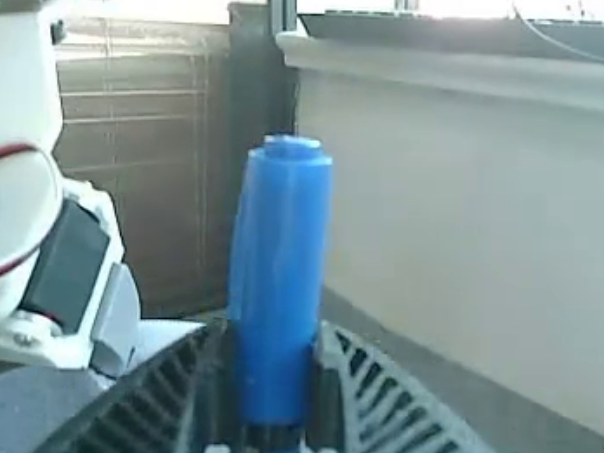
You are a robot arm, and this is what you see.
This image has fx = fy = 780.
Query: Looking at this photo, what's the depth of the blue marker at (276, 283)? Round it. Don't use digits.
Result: Twelve centimetres.
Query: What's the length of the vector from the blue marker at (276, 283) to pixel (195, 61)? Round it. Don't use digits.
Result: Sixty-seven centimetres.
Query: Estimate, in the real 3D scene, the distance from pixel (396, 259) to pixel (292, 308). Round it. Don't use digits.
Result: Sixty-one centimetres.
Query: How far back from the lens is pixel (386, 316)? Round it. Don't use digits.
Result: Seventy-six centimetres.
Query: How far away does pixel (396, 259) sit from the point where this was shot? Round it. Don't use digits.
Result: Seventy-three centimetres.
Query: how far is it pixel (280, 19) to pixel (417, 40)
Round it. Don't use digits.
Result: Twenty-two centimetres.
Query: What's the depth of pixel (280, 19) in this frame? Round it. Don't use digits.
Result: Seventy-seven centimetres.
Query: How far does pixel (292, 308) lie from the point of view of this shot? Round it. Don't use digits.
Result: Twelve centimetres.
